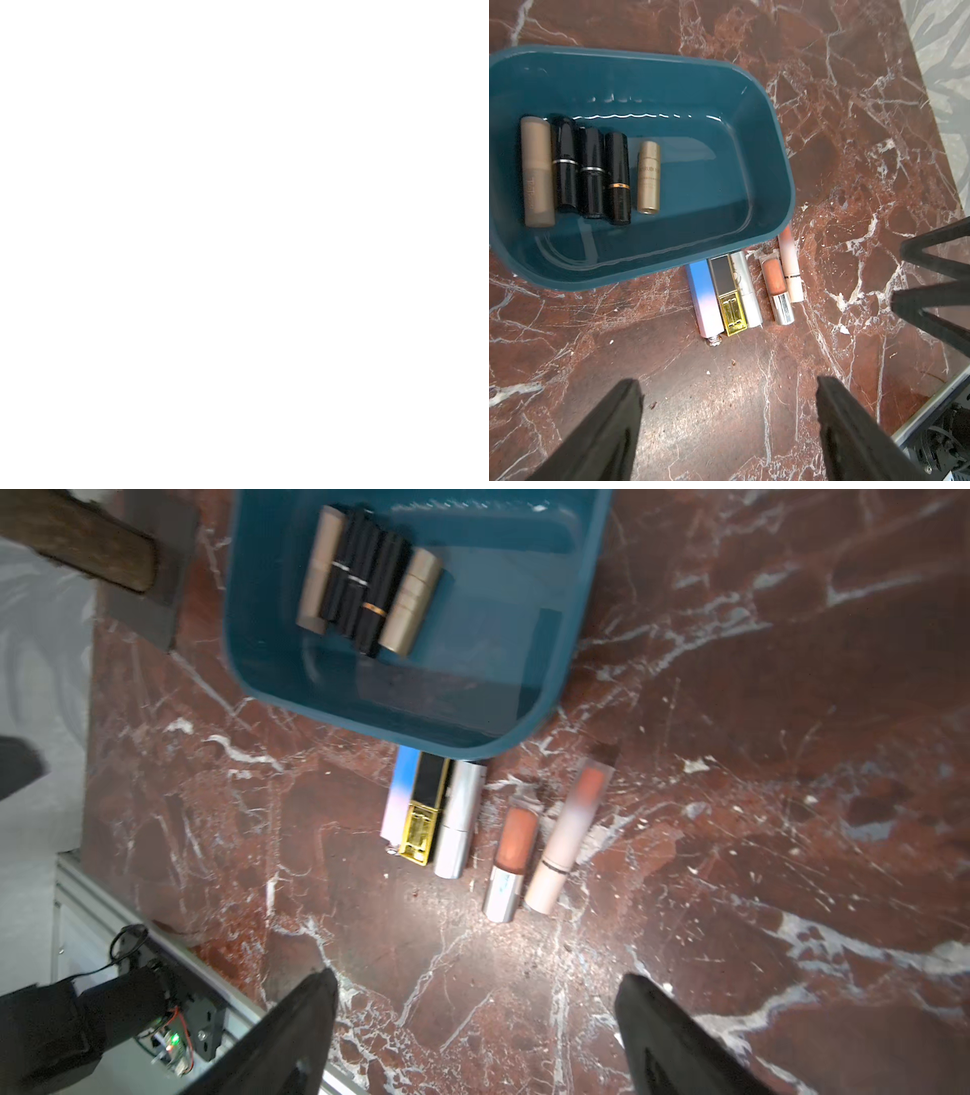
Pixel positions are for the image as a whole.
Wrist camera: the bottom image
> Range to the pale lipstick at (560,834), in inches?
8.0 inches.
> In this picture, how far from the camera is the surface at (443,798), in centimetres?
23.1 centimetres.
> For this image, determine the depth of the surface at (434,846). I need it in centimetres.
23.6 centimetres.
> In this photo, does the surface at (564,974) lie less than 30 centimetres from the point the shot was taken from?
Yes.
